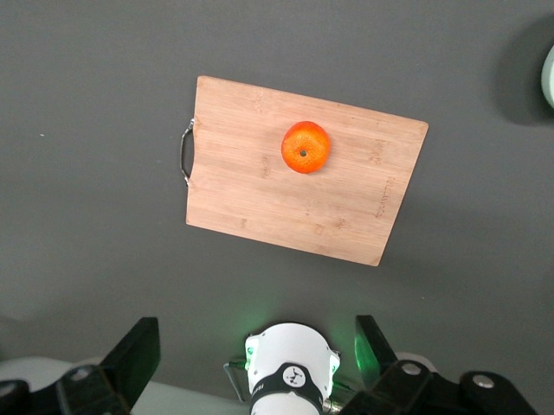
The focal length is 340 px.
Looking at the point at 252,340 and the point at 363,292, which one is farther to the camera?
the point at 252,340

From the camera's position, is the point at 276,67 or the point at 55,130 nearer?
the point at 276,67

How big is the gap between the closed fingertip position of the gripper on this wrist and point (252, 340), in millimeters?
517

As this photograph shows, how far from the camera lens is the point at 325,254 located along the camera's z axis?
0.56m

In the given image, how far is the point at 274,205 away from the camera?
53.5cm

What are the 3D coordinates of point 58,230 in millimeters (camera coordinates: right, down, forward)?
(-410, 36, 616)

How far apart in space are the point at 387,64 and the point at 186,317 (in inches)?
22.27

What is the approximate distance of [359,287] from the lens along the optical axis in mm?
589

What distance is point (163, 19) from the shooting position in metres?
0.46

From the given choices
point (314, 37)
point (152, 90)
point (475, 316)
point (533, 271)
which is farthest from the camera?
point (475, 316)

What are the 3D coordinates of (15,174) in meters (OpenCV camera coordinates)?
(-0.462, -0.065, 0.581)

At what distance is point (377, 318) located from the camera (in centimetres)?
60.9

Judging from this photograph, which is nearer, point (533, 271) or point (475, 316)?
point (533, 271)

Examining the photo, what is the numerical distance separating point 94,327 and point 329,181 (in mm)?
580

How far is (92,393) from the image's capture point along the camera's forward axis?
0.308ft

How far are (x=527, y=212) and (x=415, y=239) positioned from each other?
16.7 cm

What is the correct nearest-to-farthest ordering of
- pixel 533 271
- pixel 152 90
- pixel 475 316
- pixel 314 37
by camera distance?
pixel 314 37, pixel 152 90, pixel 533 271, pixel 475 316

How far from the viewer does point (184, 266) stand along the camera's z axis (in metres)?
0.61

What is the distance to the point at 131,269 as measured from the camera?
631 millimetres

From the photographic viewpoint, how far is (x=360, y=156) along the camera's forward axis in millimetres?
489

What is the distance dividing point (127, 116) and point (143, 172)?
3.58 inches

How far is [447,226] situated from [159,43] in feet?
1.68

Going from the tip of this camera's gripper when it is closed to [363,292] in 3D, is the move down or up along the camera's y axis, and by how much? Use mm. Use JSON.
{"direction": "down", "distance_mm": 82}

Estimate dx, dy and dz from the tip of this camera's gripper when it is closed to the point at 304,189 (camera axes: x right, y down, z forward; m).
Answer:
(0.048, -0.095, 0.354)

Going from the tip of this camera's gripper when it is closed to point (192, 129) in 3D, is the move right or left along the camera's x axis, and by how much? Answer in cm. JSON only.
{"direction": "left", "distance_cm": 12.3}

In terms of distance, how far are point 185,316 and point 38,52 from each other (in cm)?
50.4

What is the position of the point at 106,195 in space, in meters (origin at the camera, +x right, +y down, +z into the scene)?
(-0.298, -0.027, 0.577)
